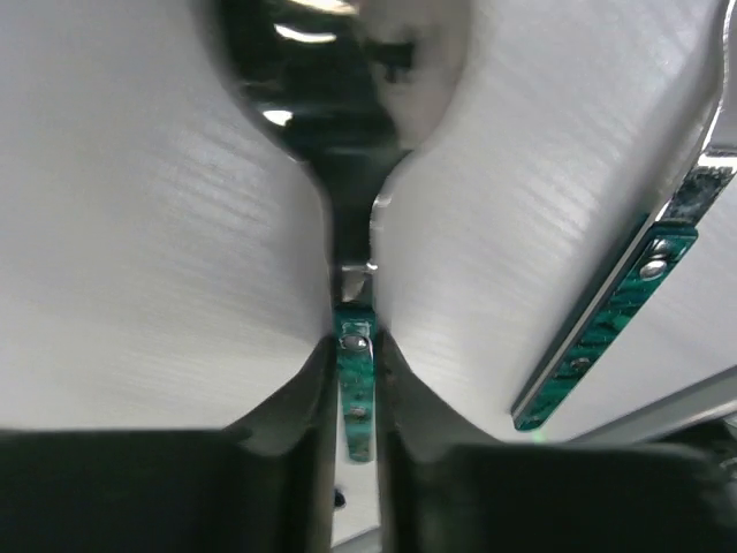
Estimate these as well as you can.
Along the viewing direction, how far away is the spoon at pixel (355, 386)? ~5.7 inches
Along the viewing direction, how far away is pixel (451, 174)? ~4.0 inches
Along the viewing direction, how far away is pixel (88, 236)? ~4.3 inches
